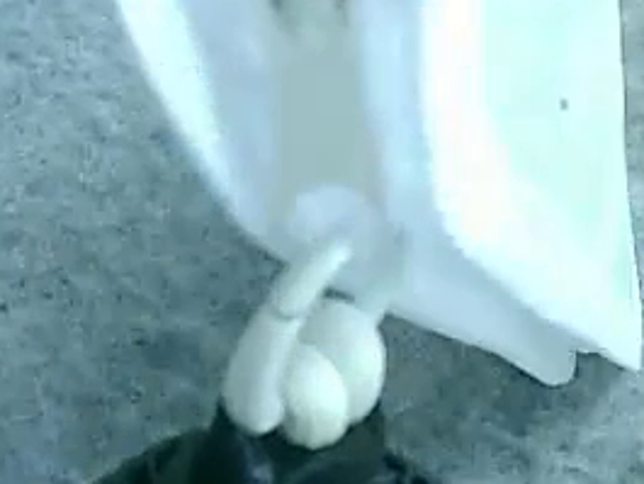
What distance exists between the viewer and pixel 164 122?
0.28 metres

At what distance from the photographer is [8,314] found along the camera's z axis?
0.24 m

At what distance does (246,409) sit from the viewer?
0.12 m

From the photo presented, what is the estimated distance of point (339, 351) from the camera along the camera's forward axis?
0.392 feet

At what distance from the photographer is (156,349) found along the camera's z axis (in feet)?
0.79

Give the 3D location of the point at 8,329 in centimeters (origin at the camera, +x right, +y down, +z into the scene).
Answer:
(-6.8, 1.9, 24.0)

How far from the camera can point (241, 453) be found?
0.12 metres

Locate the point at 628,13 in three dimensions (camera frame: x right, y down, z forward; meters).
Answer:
(0.094, -0.070, 0.337)

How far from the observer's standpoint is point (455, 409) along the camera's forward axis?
243mm

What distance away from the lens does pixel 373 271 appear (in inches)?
5.08

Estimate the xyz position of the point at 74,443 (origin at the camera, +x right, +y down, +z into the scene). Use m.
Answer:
(-0.051, 0.042, 0.226)

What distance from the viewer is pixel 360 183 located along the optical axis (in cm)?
13.0
